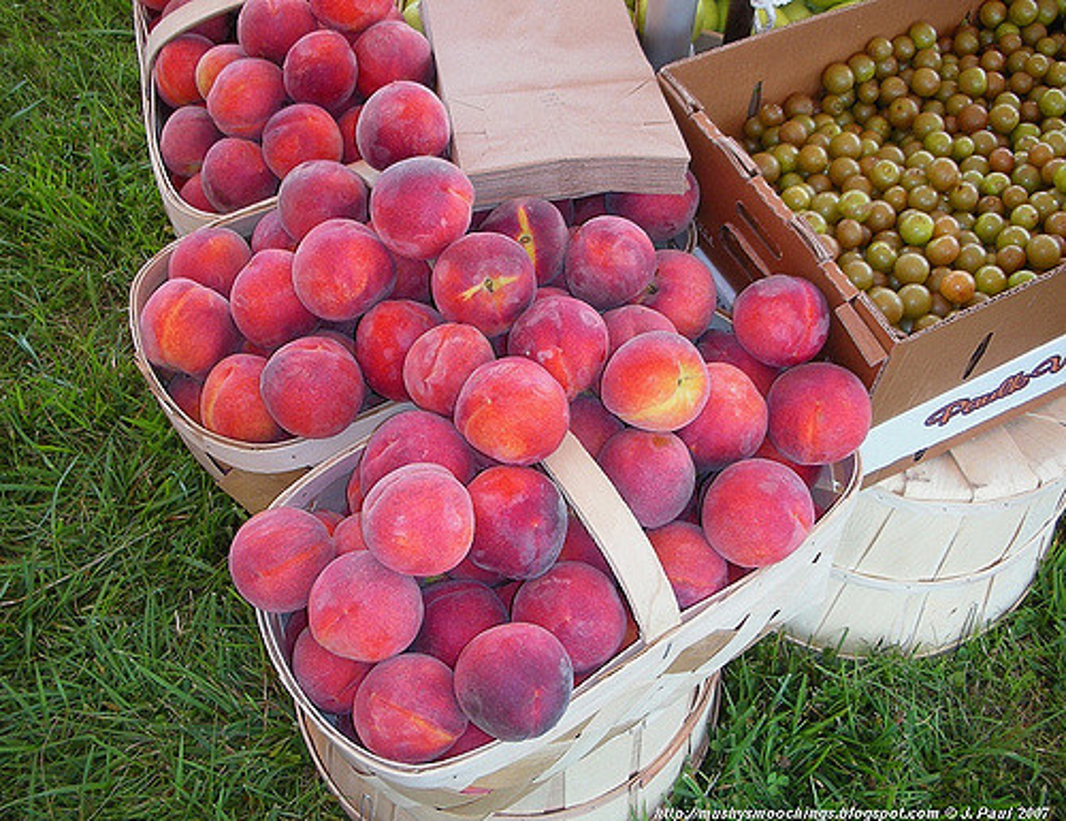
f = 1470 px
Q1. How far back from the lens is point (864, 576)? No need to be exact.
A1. 1274 millimetres.

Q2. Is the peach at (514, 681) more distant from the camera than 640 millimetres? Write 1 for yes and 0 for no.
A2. 1

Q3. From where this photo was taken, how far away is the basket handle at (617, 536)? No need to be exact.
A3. 949 millimetres.

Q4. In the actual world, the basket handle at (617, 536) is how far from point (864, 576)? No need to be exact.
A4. 404 millimetres.

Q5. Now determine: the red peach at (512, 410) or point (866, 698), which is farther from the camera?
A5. Point (866, 698).

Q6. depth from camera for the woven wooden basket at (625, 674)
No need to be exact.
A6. 948 millimetres.

